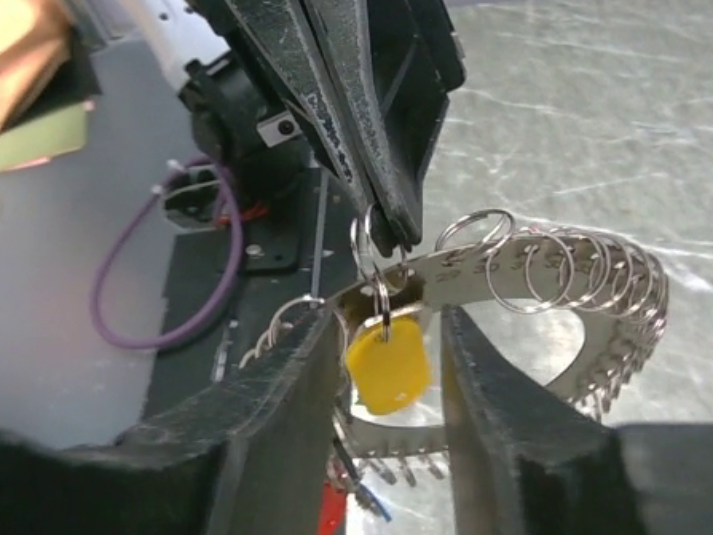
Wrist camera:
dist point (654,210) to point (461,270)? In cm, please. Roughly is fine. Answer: 40 cm
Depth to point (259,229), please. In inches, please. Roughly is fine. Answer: 22 in
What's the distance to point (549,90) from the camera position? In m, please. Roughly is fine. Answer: 0.60 m
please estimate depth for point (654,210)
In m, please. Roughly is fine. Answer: 0.50 m
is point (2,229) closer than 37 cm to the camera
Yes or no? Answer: no
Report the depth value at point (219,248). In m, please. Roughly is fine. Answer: 0.55 m
